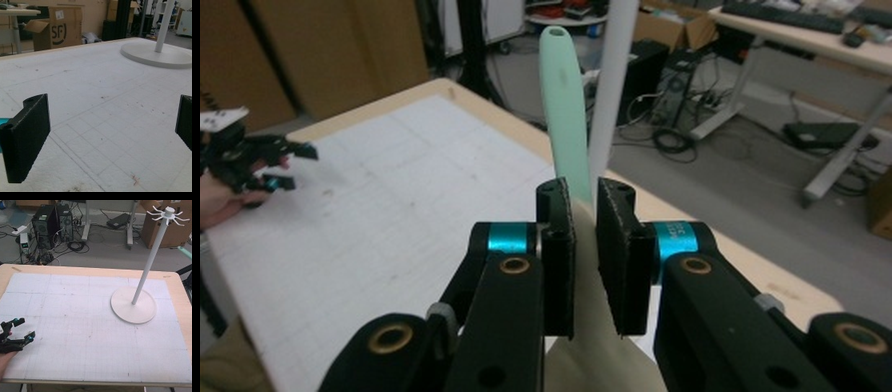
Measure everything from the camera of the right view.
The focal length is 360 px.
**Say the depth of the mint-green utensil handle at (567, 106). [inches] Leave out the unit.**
5.7

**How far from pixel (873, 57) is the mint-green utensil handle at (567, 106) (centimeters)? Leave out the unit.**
148.2

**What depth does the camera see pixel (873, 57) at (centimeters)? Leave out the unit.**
112.6

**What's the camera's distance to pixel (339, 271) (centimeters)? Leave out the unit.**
50.3

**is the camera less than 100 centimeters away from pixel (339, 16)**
Nope.

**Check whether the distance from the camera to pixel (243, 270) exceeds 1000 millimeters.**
Nope.

